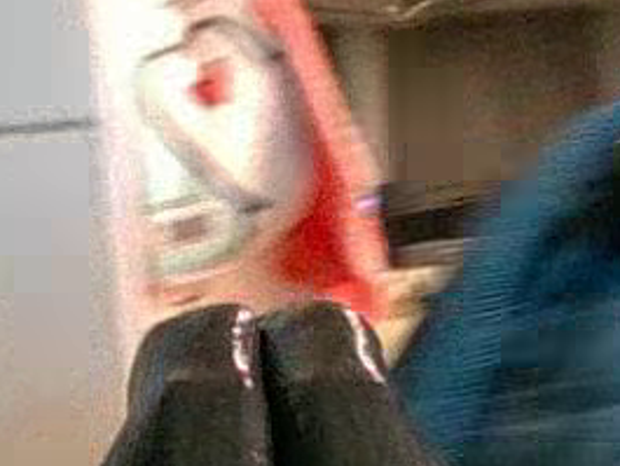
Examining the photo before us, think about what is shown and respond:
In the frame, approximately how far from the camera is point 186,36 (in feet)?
1.50

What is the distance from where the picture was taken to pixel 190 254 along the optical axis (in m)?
0.45

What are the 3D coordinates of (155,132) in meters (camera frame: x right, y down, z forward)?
(-0.072, -0.047, 0.437)

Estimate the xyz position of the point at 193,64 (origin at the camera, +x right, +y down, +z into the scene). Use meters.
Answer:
(-0.056, -0.080, 0.453)

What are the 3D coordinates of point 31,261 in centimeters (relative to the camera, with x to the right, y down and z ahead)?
(-10.7, 1.1, 35.7)

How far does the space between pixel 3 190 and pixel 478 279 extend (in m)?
0.27

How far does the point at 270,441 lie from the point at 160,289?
367 mm

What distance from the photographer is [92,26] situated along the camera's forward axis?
0.37 m

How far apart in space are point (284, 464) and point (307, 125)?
0.41 m

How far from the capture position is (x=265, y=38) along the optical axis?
471 mm

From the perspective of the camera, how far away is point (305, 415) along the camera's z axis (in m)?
0.07

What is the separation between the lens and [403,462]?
0.222ft

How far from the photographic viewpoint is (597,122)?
0.490ft

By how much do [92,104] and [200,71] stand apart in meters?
0.09

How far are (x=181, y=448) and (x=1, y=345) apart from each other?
306 mm

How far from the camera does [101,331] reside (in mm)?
364

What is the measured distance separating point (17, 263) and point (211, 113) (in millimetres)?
134

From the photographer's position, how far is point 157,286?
42.5 cm
